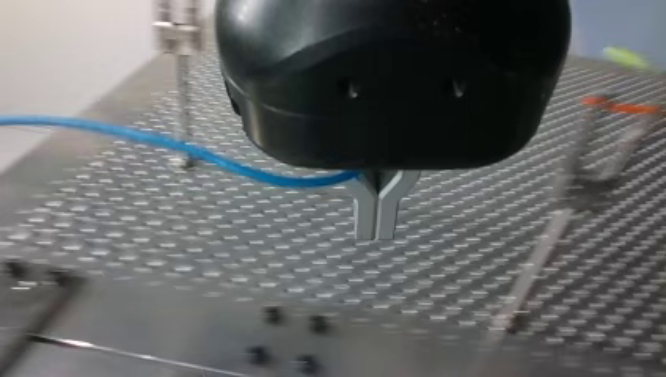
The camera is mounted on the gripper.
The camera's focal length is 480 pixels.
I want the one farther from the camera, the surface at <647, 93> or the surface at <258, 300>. the surface at <647, 93>
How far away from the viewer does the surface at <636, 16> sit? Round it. 91 cm
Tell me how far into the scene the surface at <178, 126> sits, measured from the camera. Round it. 49 cm
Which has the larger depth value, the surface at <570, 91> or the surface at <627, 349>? the surface at <570, 91>
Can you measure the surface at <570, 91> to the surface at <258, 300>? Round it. 59 cm
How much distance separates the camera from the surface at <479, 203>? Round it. 44 cm
